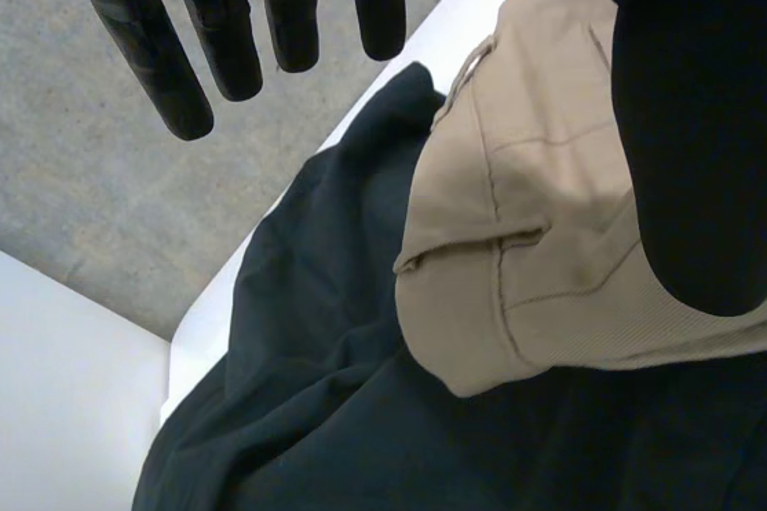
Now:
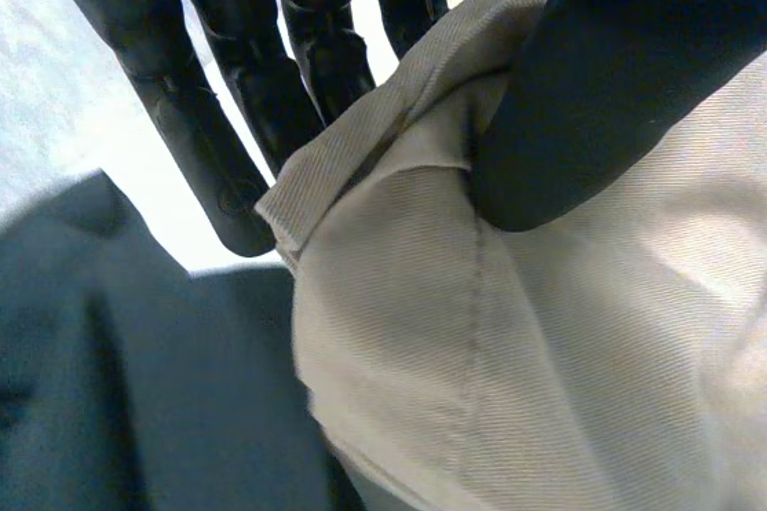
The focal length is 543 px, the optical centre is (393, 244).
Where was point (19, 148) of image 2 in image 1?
[306, 97]
